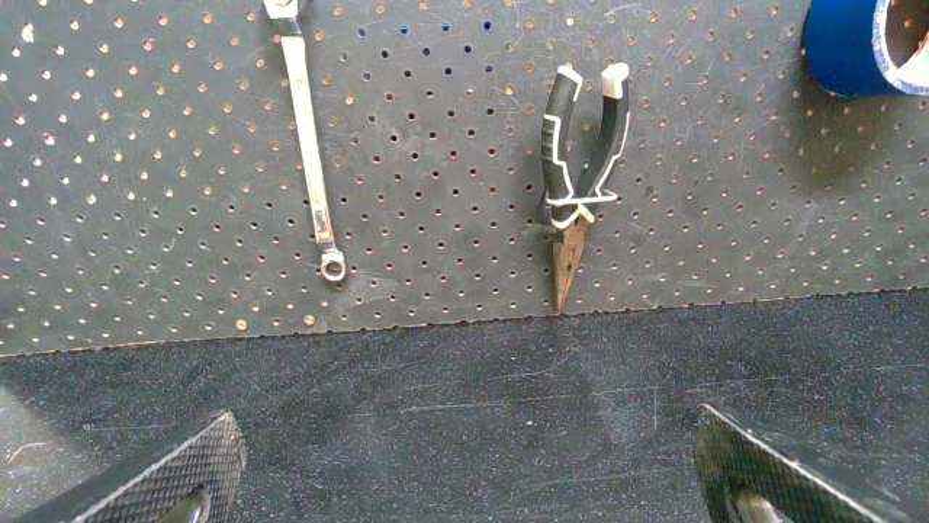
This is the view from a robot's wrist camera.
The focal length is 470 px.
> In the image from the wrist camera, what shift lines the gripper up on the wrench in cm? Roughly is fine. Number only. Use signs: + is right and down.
[-12, -7]
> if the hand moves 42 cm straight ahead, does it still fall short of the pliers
no
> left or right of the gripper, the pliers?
right
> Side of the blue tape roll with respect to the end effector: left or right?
right
